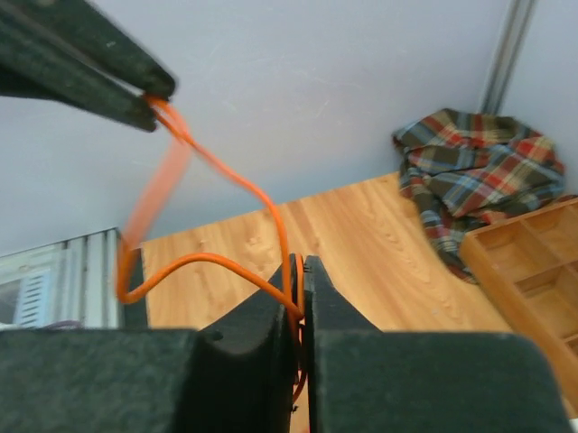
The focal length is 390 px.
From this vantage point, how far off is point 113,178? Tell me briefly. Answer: 60.6 cm, roughly.
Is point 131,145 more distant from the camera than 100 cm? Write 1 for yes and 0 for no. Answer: 0
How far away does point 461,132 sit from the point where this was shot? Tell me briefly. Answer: 69.7 cm, roughly.
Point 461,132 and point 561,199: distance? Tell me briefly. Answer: I'd say 20.5 cm.
